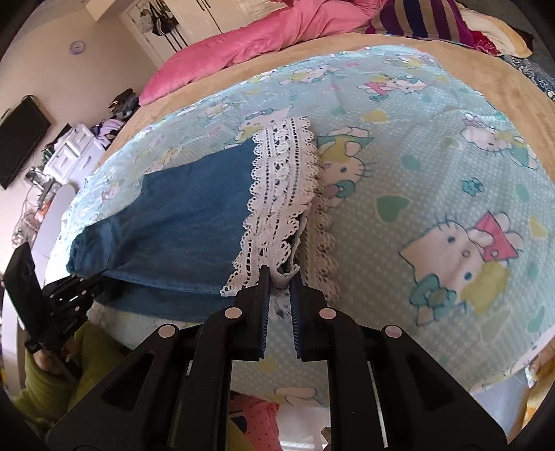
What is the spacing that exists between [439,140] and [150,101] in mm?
1503

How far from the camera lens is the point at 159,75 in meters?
0.964

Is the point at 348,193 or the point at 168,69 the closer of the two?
the point at 348,193

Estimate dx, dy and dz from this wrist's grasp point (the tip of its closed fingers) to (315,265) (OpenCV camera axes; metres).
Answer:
(0.026, -0.005, 0.016)

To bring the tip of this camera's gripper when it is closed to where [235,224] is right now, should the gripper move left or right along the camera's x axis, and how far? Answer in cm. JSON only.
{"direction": "left", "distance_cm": 4.0}

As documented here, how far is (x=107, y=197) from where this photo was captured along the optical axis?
458 mm

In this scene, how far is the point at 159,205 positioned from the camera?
27.2cm

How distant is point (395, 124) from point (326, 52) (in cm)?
42.1

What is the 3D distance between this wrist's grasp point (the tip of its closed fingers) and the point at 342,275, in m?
0.047

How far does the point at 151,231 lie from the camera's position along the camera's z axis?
247mm

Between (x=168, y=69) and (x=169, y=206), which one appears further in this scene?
(x=168, y=69)

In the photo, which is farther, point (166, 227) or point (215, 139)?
point (215, 139)

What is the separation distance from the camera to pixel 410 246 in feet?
0.430

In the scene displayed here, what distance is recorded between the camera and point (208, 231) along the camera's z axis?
206 millimetres

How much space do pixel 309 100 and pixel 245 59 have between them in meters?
0.616

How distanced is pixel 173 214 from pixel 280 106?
0.238 meters

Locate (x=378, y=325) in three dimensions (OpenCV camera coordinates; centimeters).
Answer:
(6.5, 6.8, 11.6)

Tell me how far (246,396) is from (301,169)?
200 millimetres

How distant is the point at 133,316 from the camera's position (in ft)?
0.654

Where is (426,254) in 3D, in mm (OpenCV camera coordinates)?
(105, 23, 123)

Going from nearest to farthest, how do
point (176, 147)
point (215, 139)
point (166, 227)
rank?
point (166, 227), point (215, 139), point (176, 147)

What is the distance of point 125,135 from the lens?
0.820 meters

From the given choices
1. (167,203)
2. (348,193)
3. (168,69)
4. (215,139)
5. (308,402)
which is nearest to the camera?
(308,402)

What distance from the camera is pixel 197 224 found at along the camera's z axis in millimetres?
220

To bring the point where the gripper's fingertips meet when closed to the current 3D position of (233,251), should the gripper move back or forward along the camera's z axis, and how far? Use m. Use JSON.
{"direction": "forward", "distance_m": 0.048}

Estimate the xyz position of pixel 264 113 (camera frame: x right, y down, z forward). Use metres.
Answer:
(-0.022, -0.180, 0.325)

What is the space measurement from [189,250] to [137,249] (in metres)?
0.107
